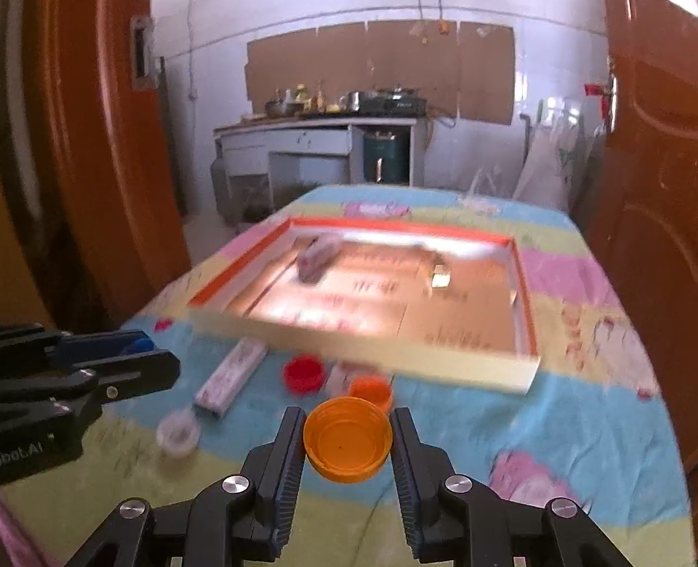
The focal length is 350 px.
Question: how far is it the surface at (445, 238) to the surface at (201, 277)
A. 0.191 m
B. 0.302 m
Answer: B

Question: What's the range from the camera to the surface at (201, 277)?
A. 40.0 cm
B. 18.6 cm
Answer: A

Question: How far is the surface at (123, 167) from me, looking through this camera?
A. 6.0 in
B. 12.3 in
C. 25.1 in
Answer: B

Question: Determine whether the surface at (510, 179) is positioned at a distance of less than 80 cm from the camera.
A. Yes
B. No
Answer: B

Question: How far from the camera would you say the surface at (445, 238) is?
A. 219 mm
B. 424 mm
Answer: B

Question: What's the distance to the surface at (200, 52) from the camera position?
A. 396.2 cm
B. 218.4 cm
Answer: B

